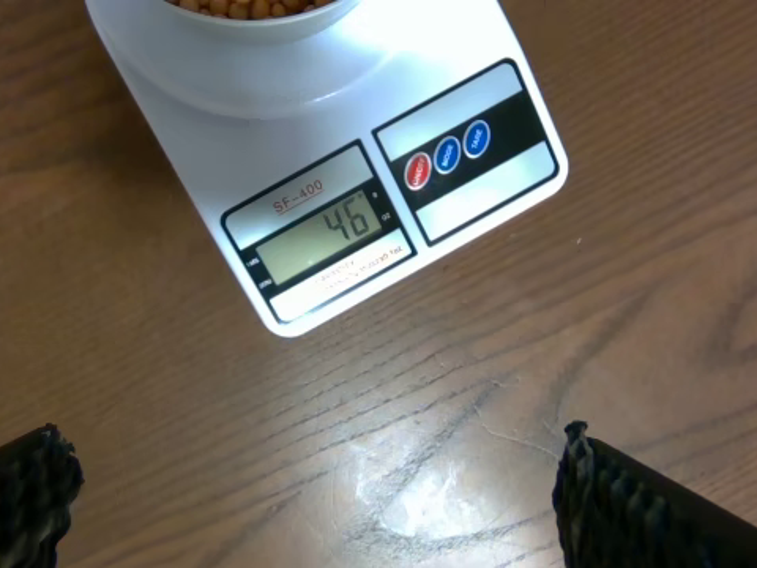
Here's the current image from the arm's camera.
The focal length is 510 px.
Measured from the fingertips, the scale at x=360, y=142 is 0.152 m away.
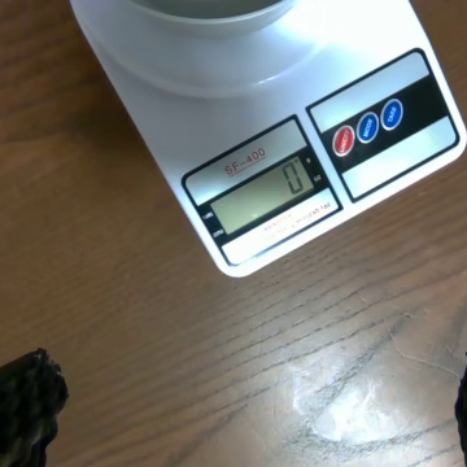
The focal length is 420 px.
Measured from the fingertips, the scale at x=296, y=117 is 0.152 m away.
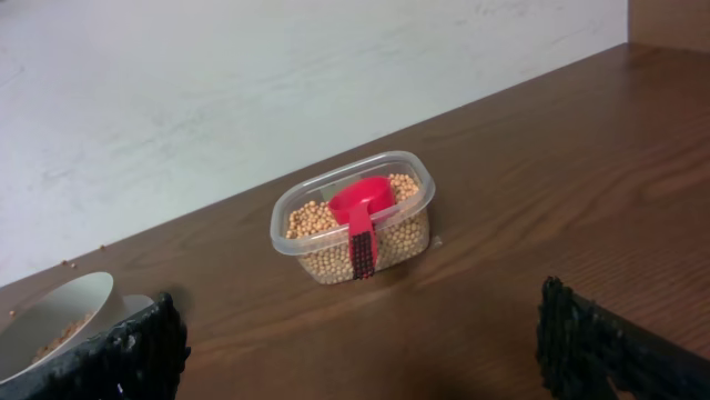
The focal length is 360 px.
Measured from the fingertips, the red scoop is 0.248 m away.
